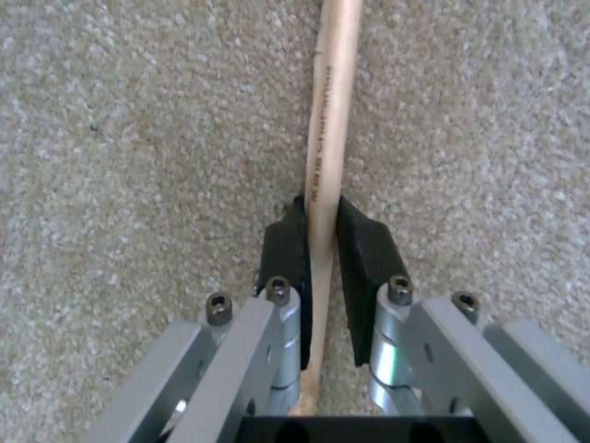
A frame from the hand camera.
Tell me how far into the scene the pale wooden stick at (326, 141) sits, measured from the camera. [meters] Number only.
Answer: 0.112
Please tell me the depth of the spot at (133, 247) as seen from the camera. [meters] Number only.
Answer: 0.130
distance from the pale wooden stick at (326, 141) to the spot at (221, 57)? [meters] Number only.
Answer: 0.051
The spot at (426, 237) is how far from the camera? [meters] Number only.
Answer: 0.125
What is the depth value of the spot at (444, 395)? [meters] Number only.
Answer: 0.066
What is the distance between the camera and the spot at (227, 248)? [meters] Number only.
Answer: 0.129
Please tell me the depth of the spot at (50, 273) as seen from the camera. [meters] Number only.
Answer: 0.132
